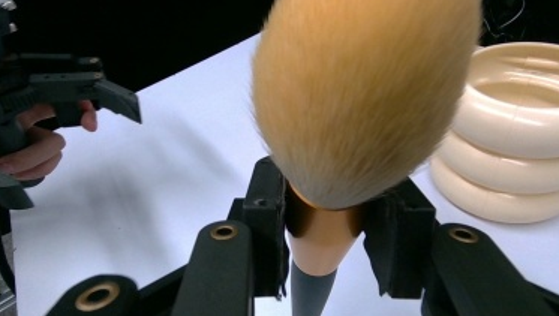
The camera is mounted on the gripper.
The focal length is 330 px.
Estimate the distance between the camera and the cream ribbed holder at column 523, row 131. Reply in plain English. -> About 17.5cm from the camera.
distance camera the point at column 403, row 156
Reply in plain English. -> Estimated at 6.0cm.
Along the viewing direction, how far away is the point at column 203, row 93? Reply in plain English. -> Approximately 46.8cm.
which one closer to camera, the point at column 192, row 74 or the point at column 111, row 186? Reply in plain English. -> The point at column 111, row 186.
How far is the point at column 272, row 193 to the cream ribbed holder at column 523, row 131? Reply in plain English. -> They're about 16.9cm apart.
